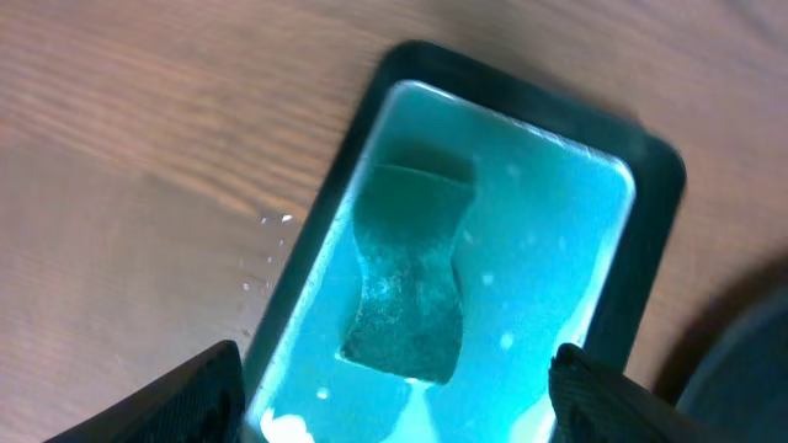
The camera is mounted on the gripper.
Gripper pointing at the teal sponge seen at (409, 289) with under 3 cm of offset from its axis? no
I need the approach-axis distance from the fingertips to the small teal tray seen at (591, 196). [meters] 0.17 m
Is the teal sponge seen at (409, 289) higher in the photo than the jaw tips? yes
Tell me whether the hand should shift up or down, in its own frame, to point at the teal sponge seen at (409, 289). down
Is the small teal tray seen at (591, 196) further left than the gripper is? no
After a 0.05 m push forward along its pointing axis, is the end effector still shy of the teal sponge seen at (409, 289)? yes
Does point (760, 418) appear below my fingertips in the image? yes
